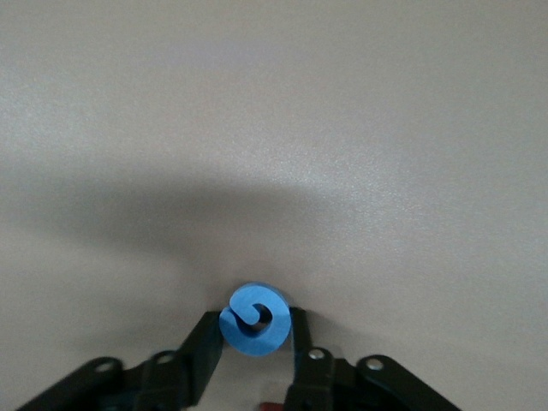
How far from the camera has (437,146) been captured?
0.505 ft

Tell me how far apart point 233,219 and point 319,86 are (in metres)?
0.073

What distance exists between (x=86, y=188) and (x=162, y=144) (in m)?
0.040

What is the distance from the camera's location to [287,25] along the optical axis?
0.151m

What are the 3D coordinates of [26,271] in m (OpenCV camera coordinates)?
(-0.114, 0.029, 0.149)

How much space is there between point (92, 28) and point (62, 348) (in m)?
0.146

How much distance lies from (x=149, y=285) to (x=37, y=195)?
0.213 ft

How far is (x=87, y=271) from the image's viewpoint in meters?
0.150

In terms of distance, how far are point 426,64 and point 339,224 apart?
0.085 m

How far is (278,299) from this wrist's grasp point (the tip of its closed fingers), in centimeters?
2.8

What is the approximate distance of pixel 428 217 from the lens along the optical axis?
0.507 ft

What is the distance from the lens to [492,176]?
0.155 metres

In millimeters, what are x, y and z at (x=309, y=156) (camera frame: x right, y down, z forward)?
(15, -23, 152)

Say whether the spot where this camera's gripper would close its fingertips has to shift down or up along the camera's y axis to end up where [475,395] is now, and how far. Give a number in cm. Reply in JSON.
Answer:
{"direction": "down", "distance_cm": 3.0}

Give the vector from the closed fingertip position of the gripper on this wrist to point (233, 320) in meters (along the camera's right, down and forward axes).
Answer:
(-0.008, -0.009, -0.018)

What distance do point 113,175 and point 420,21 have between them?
159 millimetres

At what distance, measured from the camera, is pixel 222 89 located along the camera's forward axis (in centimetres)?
15.1

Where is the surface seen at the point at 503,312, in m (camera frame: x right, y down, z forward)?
(0.109, 0.051, 0.157)

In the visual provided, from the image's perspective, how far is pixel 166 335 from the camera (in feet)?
0.499

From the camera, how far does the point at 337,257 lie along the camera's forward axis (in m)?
0.154

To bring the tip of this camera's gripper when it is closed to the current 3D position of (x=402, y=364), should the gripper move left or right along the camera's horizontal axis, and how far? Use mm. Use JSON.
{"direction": "right", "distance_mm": 71}

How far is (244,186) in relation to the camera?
152 millimetres
